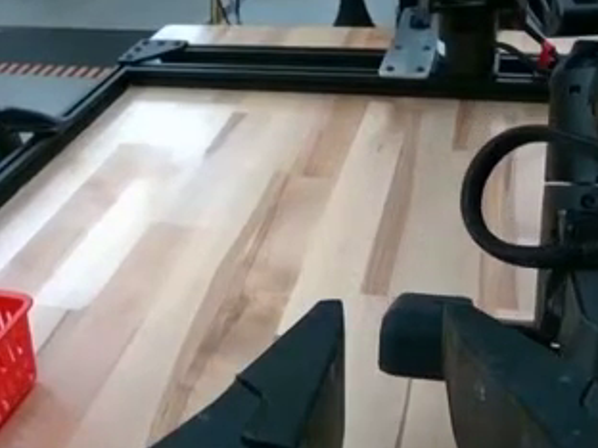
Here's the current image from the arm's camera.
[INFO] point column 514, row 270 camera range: 40.4 centimeters
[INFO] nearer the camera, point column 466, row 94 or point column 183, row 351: Point column 183, row 351
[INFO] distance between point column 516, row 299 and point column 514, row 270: 2.7 centimeters
